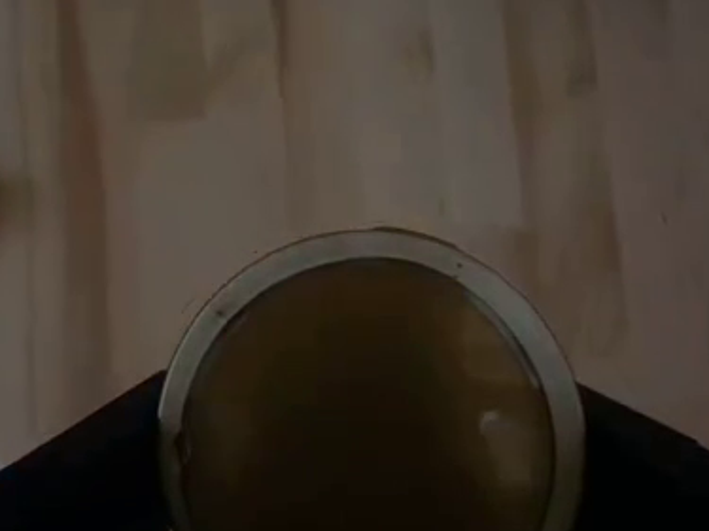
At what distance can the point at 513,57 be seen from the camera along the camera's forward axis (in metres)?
0.378

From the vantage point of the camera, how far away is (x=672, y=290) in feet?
1.180

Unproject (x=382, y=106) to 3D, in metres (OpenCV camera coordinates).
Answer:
(0.016, -0.094, 0.372)

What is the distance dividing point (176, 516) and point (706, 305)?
1.163ft

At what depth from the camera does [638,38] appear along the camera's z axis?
0.381 meters

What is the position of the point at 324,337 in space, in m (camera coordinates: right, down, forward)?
(-0.004, 0.010, 0.085)

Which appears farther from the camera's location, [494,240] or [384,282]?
[494,240]

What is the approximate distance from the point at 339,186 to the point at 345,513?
294 millimetres

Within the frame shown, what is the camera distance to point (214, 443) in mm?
81

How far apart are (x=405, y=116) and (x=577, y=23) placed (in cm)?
11.5

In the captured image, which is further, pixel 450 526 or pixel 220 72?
pixel 220 72

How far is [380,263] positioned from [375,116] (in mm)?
298

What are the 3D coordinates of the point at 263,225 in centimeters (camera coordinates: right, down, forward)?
(-5.4, -2.3, 36.0)

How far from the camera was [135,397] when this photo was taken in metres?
0.087

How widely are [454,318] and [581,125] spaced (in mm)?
321

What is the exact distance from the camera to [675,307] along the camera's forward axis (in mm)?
358

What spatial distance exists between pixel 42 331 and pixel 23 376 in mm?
29

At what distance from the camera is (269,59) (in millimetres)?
375

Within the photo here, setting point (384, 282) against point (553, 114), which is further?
point (553, 114)

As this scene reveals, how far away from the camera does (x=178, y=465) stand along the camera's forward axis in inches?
3.17

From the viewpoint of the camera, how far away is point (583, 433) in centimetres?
8.4
